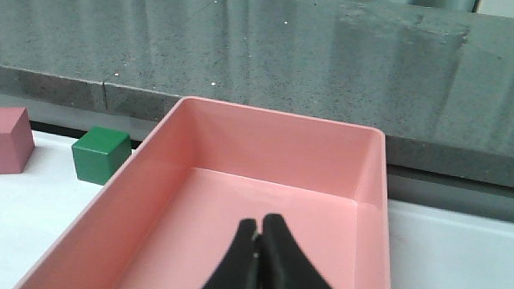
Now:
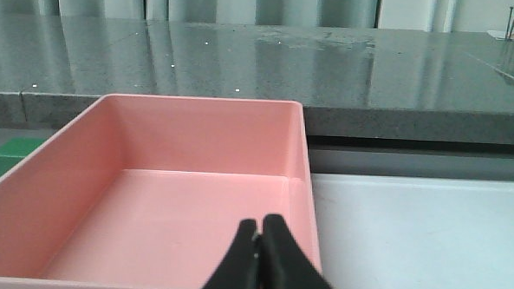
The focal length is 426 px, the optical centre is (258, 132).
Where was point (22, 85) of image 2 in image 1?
[105, 72]
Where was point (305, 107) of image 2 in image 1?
[387, 135]
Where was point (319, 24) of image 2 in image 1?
[411, 1]
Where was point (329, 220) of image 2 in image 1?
[397, 264]
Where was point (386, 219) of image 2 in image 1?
[459, 272]
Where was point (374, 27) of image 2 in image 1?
[474, 10]
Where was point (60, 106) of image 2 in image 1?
[138, 99]
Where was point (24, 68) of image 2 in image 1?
[107, 47]
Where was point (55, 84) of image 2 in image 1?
[136, 74]
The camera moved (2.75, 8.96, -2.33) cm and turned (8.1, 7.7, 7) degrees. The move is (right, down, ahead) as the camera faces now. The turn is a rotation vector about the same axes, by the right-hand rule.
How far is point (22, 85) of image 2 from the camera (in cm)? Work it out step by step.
Same point in image 1: (105, 72)
Lens distortion: small
Corrected for the turn = (105, 72) rotated by (-8.1, -7.7, -7) degrees = (35, 154)
Disparity in y = 154 − 85 = 69 px
Pixels from centre = 154 − 132 = 22 px
Depth = (focal length × move down − pixels from centre × move ahead) ÷ disparity = (426 × 8.96 − 22 × (-2.33)) ÷ 69 = (3816.96 − (-51.26)) ÷ 69 = 3868.22 ÷ 69 = 56.1 cm
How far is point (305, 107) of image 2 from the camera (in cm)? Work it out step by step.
Same point in image 1: (387, 135)
Lens distortion: small
Corrected for the turn = (387, 135) rotated by (-8.1, -7.7, -7) degrees = (331, 183)
Disparity in y = 183 − 107 = 76 px
Pixels from centre = 183 − 132 = 51 px
Depth = (focal length × move down − pixels from centre × move ahead) ÷ disparity = (426 × 8.96 − 51 × (-2.33)) ÷ 76 = (3816.96 − (-118.83)) ÷ 76 = 3935.79 ÷ 76 = 51.8 cm
